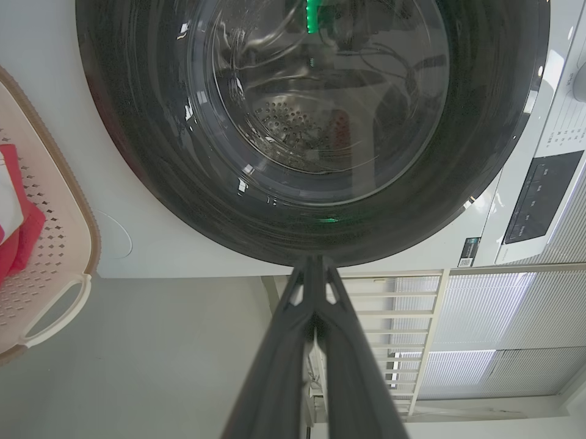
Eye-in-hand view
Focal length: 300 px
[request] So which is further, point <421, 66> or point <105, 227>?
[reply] Checking point <421, 66> against point <105, 227>, the farther from the camera turns out to be point <105, 227>.
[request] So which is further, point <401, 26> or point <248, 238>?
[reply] Checking point <401, 26> against point <248, 238>, the farther from the camera turns out to be point <248, 238>.
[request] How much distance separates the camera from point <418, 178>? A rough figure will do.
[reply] From the lens, point <418, 178> is about 37 cm away.
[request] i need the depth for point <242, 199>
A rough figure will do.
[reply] The estimated depth of point <242, 199> from the camera is 42 cm.
